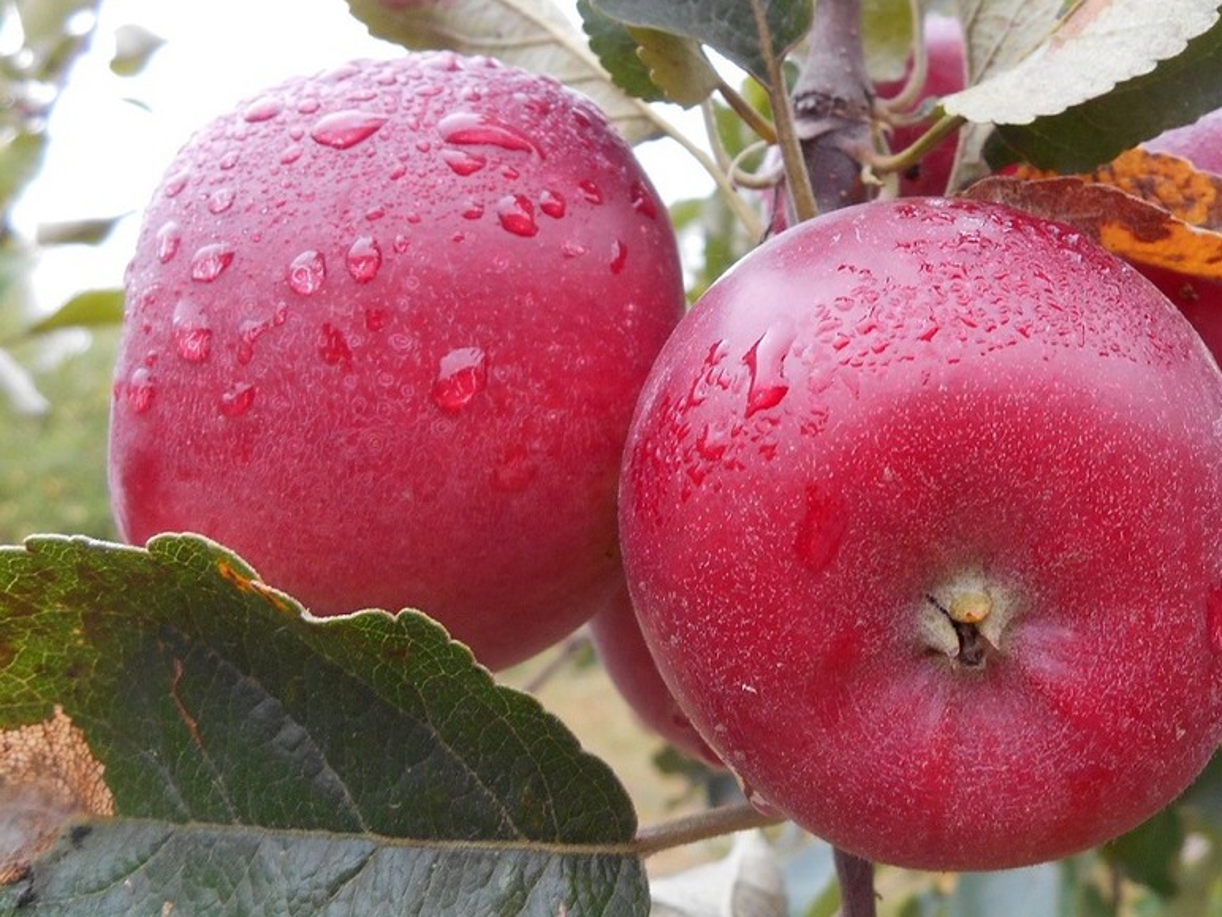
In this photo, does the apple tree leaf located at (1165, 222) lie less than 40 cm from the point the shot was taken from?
Yep
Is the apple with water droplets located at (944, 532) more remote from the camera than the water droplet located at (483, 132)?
Nope
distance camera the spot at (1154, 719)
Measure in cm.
About 24.0 cm
